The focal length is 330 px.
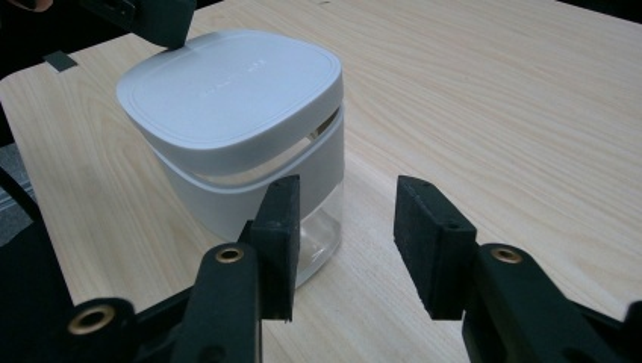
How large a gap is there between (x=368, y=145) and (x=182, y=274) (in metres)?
0.165

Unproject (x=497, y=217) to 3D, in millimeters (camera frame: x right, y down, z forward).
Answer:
(119, 23, 219)

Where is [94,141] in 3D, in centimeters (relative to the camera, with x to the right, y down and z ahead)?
(-19.4, -3.5, 28.2)

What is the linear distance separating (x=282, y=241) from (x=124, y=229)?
0.646ft

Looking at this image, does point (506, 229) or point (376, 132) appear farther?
point (376, 132)

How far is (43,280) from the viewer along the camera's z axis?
0.859 feet

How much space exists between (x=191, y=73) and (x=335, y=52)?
25.4 cm

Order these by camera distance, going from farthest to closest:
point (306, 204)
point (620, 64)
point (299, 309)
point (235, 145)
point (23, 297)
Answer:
point (620, 64)
point (23, 297)
point (299, 309)
point (306, 204)
point (235, 145)

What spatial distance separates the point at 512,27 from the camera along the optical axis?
0.380 metres

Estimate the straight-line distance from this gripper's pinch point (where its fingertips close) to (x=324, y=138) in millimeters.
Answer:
29

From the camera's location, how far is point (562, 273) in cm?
19.3

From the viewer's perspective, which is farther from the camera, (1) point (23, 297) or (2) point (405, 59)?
(2) point (405, 59)

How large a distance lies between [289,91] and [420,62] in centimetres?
26.1

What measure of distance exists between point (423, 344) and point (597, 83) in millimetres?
306

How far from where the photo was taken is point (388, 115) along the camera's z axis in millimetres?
289

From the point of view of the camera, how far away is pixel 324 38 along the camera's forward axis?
37.9 centimetres

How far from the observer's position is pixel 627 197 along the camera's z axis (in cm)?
22.5

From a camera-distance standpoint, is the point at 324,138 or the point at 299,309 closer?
the point at 324,138

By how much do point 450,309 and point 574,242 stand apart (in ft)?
0.602

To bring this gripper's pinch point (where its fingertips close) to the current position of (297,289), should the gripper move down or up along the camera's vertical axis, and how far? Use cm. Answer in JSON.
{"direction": "down", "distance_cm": 5.5}

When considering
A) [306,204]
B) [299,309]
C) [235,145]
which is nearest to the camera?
[235,145]

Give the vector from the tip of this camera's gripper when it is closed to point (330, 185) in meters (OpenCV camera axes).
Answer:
(-0.004, -0.007, 0.035)

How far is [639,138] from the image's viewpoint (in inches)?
10.27

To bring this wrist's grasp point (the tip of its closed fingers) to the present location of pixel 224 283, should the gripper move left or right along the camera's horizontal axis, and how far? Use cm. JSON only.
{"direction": "left", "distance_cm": 2.7}

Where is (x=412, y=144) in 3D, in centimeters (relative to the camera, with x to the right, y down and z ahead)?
(7.5, -3.1, 26.5)

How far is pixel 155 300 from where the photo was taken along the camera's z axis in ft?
0.629

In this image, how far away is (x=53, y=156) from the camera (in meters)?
0.272
